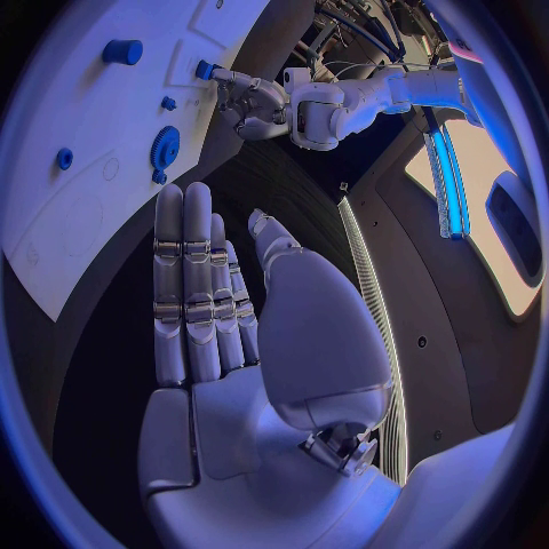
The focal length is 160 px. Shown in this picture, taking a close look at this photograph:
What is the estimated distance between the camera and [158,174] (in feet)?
0.56
